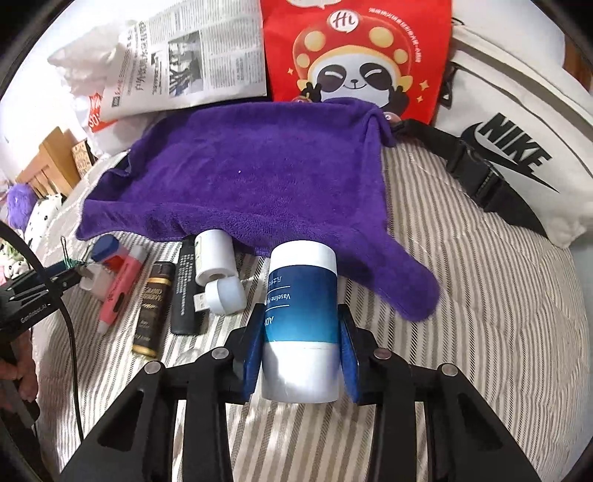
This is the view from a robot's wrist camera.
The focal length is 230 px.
Could you estimate how far the black stick near column 185, row 293 is from the camera?
Options: 53.5 in | 11.9 in | 5.6 in | 25.3 in
=> 5.6 in
Tell me if the white-and-blue tube near column 302, row 297 is beyond 1.7 in from the camera.
Options: No | Yes
=> Yes
Tell me: point column 118, row 336 or the purple towel near column 259, row 178, which is nearer the camera?
Options: the purple towel near column 259, row 178 | point column 118, row 336
=> point column 118, row 336
Quick one: how much further out is the pink marker near column 121, row 289 than point column 353, row 336?
Options: 1.4 in | 2.4 in | 0.9 in | 4.1 in
=> 2.4 in
dist the black-and-gold tube near column 154, row 304 to the pink marker near column 121, row 289?
Options: 0.4 in | 1.8 in | 0.9 in | 0.2 in
=> 1.8 in
